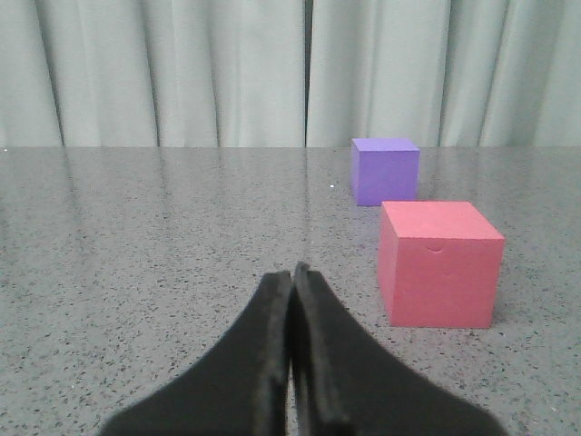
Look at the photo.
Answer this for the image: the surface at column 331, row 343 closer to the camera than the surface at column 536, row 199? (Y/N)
Y
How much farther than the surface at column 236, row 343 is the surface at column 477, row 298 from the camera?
18.5 cm
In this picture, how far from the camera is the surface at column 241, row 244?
38.8 cm
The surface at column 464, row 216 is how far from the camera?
28.3 cm
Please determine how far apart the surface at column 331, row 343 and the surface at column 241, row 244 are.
31.2 cm
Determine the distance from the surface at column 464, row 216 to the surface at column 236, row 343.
23.5 cm
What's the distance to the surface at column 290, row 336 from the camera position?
10.4 cm
